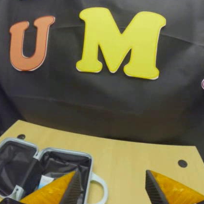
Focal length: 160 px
**Question:** What is the depth value of pixel (25, 59)? Tell me briefly.
**Answer:** Looks like 75.5 centimetres.

**Question:** From the viewpoint of this shot, is the table located at (136, 184) under 39 centimetres away? Answer yes or no.
**Answer:** No.

**Question:** Need depth of pixel (105, 76) from the camera. Tell me briefly.
**Answer:** Estimated at 66.8 centimetres.

**Question:** Compared with pixel (78, 45), is pixel (122, 139) closer to the camera? Answer yes or no.
**Answer:** No.

**Question:** Pixel (93, 131) and the table located at (136, 184): distance? Tell me briefly.
**Answer:** 38.9 centimetres

**Question:** how far away is pixel (93, 131) from the camera in this shot
Tell me briefly.
**Answer:** Its depth is about 79.7 centimetres.

